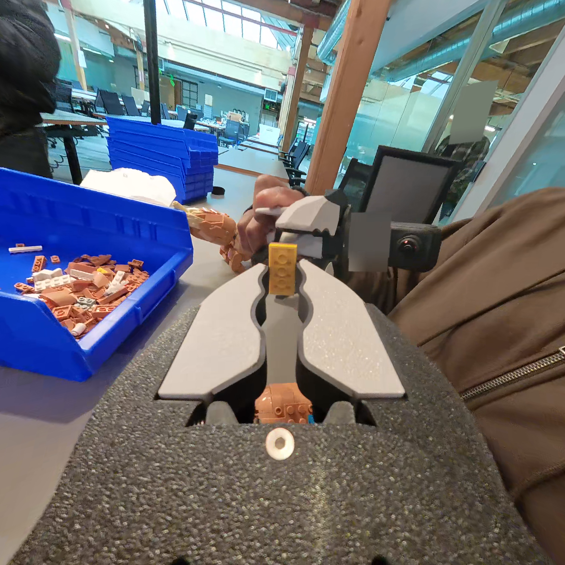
Of the surface at (556, 127) and the surface at (21, 68), the more distant from the viewpoint is the surface at (556, 127).
From the lens, the surface at (426, 79) is about 3.19 m away.
The estimated distance from the surface at (274, 259) to the surface at (556, 127) is 2.41 m.
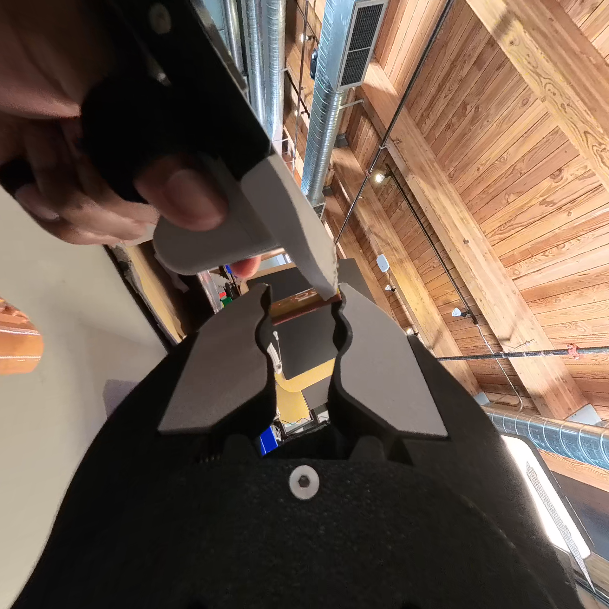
Of the surface at (162, 210) and the surface at (341, 81), the more distant from the viewpoint is the surface at (341, 81).
From the lens, the surface at (353, 417) is about 0.07 m away.
The estimated distance from the surface at (372, 357) to the surface at (431, 336) is 4.04 m.
